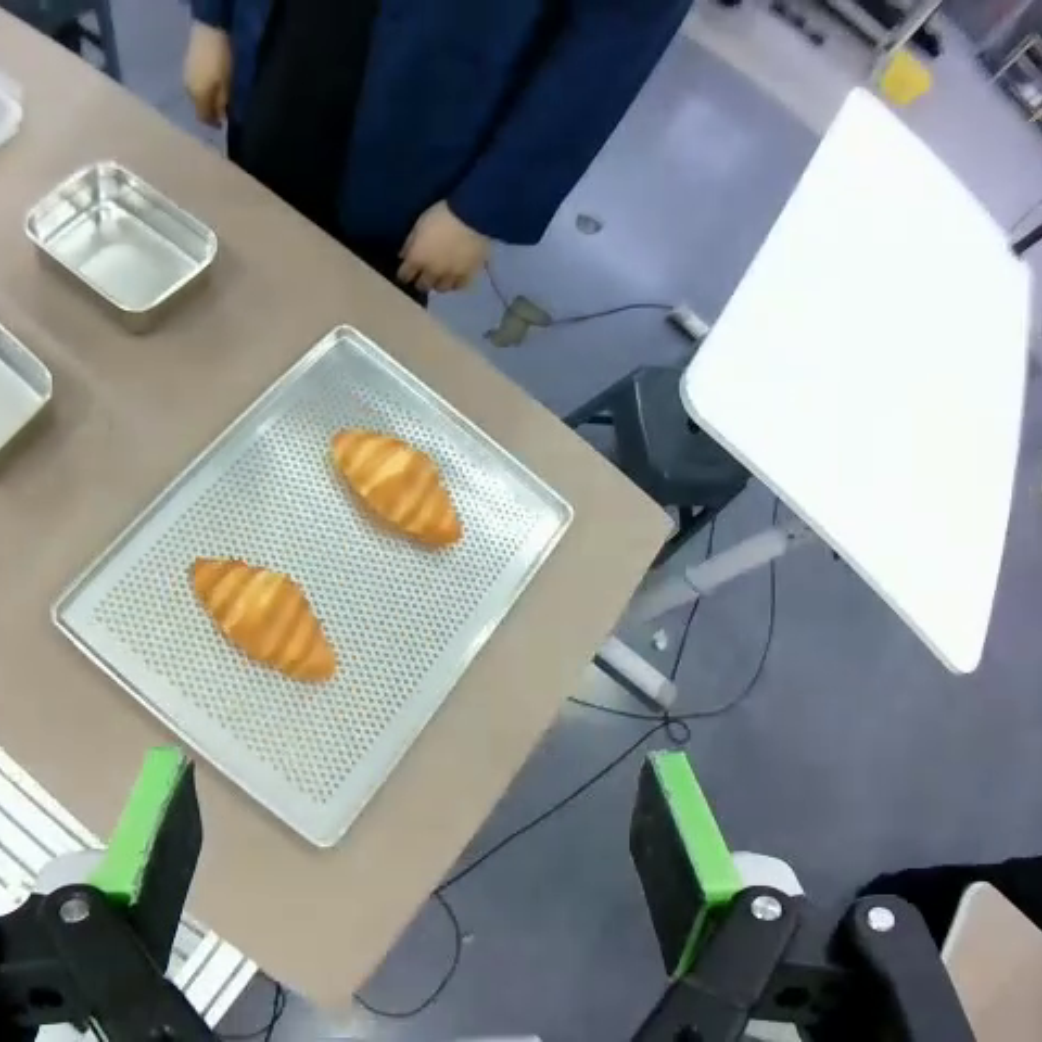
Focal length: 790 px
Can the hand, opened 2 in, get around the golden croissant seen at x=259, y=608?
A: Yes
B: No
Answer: B
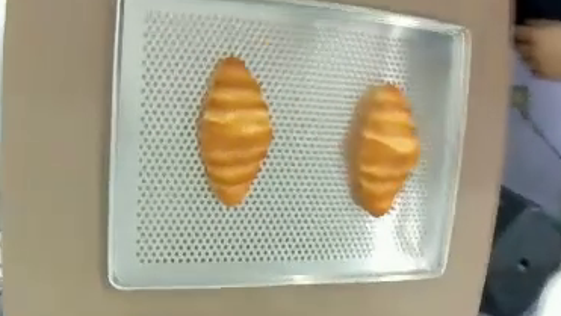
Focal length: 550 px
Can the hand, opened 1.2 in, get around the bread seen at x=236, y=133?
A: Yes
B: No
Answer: B
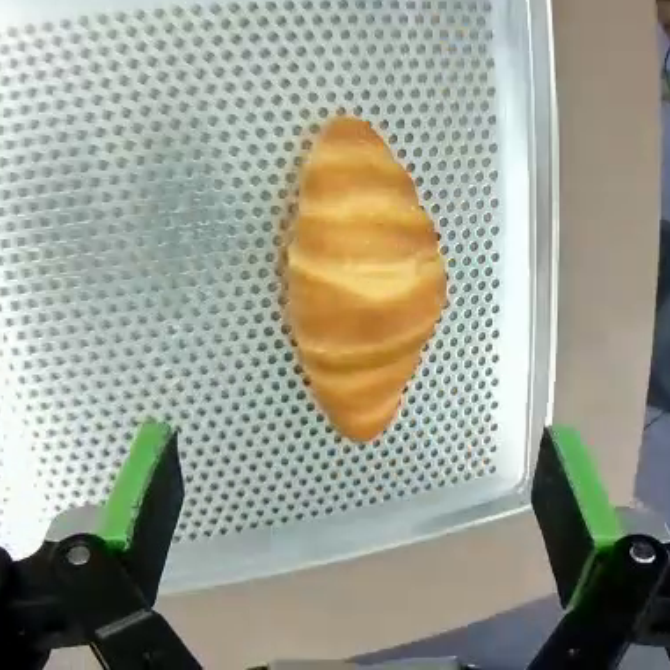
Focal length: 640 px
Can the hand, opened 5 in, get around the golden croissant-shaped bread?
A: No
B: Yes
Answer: B
